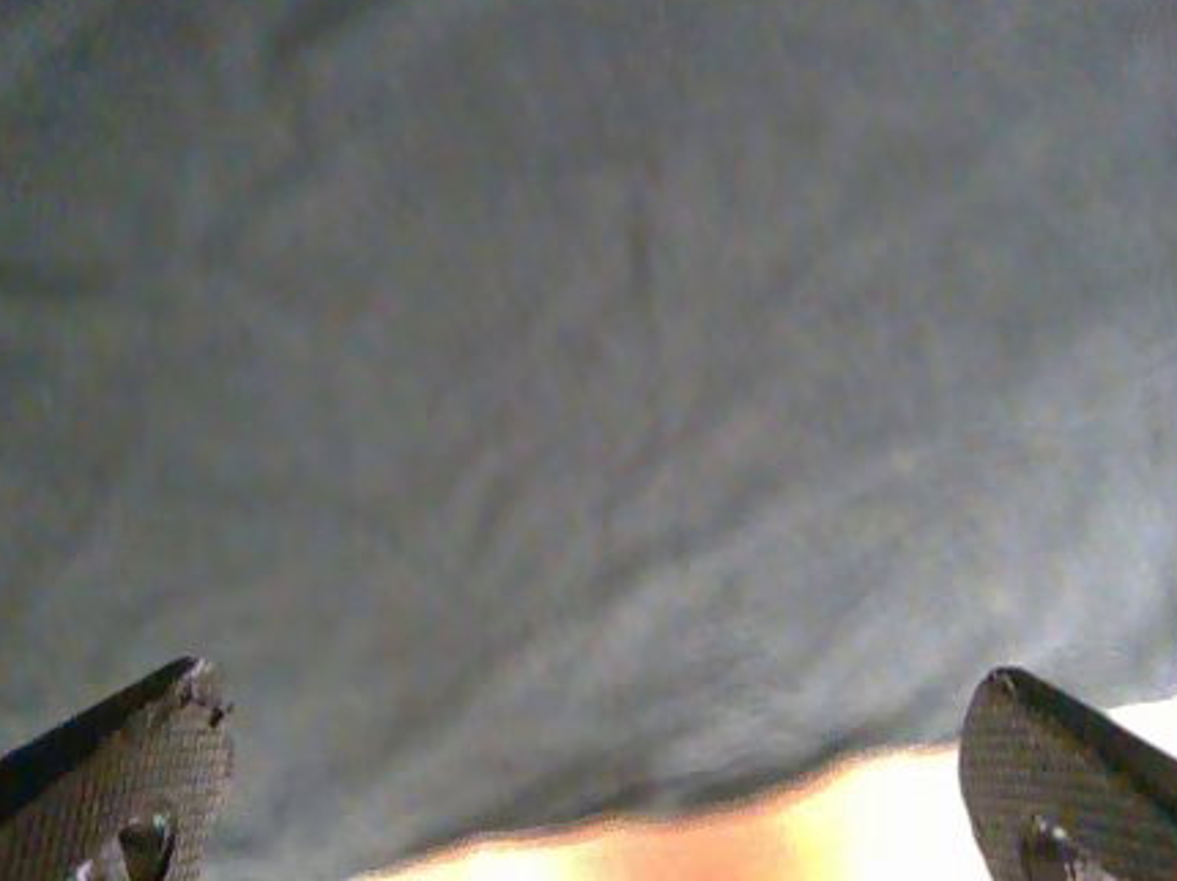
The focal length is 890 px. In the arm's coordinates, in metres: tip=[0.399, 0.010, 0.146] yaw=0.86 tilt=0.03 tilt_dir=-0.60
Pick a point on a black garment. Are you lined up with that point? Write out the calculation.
Black garment: pixel (513, 316)
Spot straight below the gripper: (596, 258)
Offset right in the picture ≈ -0.022 m
Offset up in the picture ≈ -0.016 m
Picture right, in the arm's axes = (cos(yaw), sin(yaw)) = (cos(0.86), sin(0.86)) = (0.652, 0.758)
Picture up, in the arm's axes = (-sin(yaw), cos(yaw)) = (-0.758, 0.652)
Move = offset right · picture right + offset up · picture up = -0.022 · (0.652, 0.758) + (-0.016) · (-0.758, 0.652) = (-0.002, -0.027) m
Goal = tip + move = (0.399, 0.010) + (-0.002, -0.027) = (0.397, -0.017) m
Distance to move = √((-0.002)² + (-0.027)²) = 0.027 m
Lined up (within 0.02 m)? 0.027 ≥ 0.02, so no
